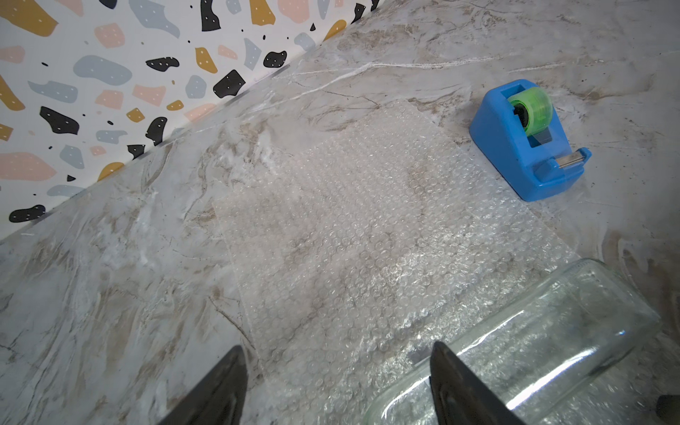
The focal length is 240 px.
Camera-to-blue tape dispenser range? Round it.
Approximately 24 cm
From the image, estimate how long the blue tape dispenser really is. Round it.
Approximately 12 cm
